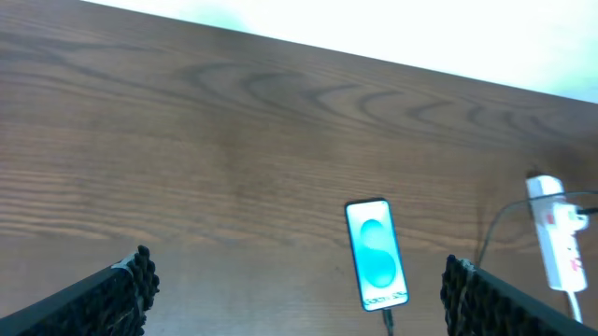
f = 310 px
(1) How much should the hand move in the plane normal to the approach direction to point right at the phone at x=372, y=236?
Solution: 10.9 centimetres to the right, then 22.8 centimetres down
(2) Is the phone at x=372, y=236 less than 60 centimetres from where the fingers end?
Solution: Yes
